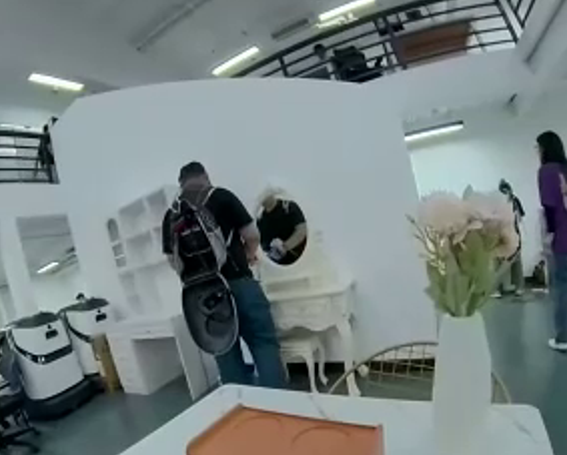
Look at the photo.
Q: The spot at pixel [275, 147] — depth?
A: around 247.0 cm
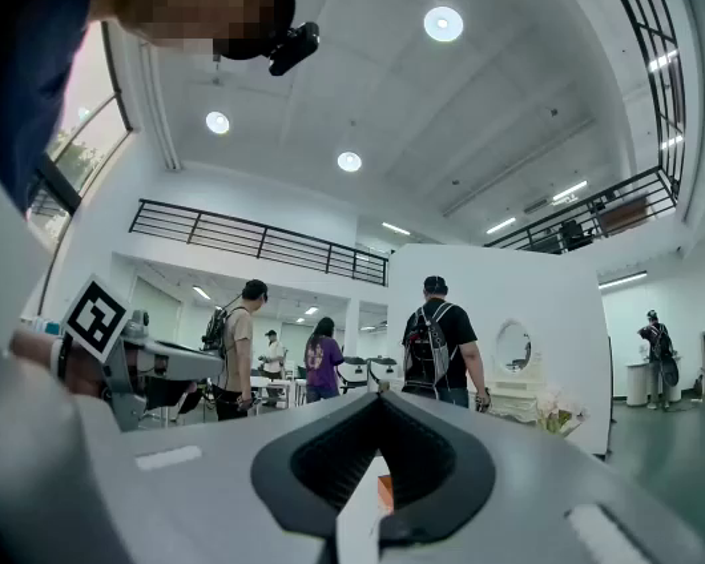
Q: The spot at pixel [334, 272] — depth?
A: around 478.1 cm
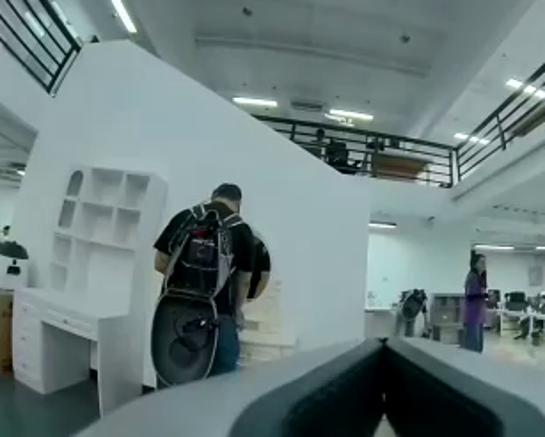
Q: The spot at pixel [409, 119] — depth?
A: around 600.6 cm
